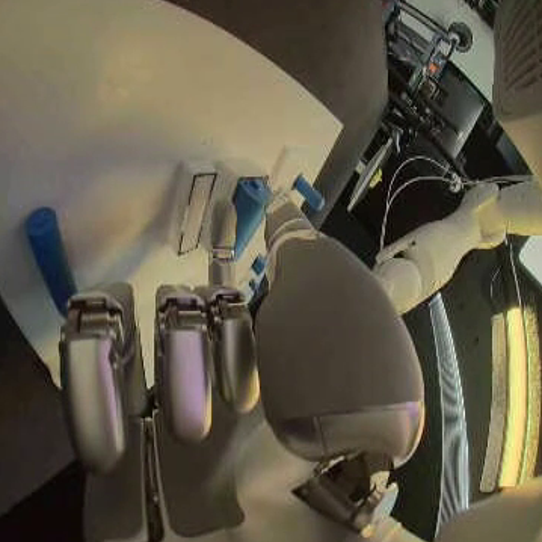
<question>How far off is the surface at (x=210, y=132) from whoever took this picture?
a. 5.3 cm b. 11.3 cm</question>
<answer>b. 11.3 cm</answer>
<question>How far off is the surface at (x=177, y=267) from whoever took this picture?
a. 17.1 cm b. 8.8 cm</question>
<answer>a. 17.1 cm</answer>
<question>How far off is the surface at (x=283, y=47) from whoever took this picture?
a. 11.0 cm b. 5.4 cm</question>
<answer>a. 11.0 cm</answer>
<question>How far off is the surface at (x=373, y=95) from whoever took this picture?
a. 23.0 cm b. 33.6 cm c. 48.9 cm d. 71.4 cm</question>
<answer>b. 33.6 cm</answer>
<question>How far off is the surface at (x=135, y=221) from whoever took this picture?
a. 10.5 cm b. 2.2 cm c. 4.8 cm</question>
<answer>a. 10.5 cm</answer>
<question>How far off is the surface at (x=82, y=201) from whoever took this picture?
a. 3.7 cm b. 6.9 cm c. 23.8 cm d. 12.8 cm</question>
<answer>b. 6.9 cm</answer>
